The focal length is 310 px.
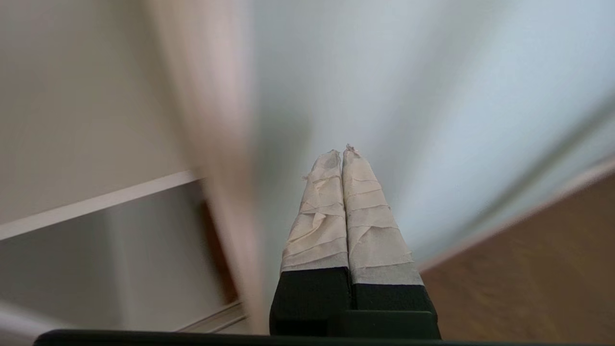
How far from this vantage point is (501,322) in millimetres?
742

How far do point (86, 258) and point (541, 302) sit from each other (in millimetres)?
983

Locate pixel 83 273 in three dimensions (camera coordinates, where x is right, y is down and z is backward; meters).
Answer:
(-0.305, 0.130, -0.422)

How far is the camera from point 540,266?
0.842 metres

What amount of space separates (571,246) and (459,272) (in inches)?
14.54

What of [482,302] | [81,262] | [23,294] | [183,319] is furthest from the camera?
[482,302]

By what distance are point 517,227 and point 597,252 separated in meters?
0.228

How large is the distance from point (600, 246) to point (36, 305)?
1.270m

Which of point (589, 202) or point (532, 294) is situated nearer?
point (532, 294)

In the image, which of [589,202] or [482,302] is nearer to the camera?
[482,302]

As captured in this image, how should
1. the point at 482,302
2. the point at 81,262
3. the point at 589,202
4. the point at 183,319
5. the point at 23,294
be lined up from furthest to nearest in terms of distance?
the point at 589,202
the point at 482,302
the point at 183,319
the point at 81,262
the point at 23,294

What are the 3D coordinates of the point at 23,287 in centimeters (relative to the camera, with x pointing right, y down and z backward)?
(-27.7, 10.7, -30.3)

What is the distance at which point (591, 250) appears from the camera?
2.918ft

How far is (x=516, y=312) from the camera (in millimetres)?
760

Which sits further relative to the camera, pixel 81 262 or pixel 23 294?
pixel 81 262

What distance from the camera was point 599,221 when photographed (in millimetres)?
958

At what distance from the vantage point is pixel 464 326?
730 mm

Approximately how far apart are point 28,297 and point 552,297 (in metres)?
1.039

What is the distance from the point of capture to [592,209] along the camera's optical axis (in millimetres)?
980

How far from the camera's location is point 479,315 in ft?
2.456

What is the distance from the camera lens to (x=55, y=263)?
365mm

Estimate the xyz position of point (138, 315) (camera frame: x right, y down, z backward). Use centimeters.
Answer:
(-30.5, 24.9, -55.9)

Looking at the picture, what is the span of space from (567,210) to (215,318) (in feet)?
3.462
